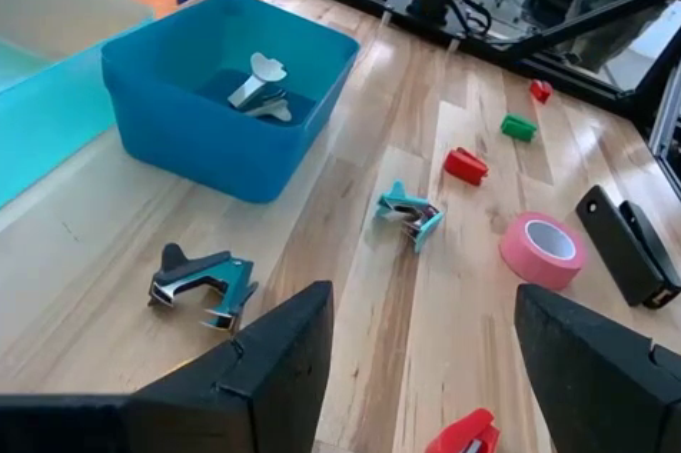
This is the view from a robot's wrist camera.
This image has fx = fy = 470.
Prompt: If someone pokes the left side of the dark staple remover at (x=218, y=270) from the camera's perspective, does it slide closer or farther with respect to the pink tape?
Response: closer

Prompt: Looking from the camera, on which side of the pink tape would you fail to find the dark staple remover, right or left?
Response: right

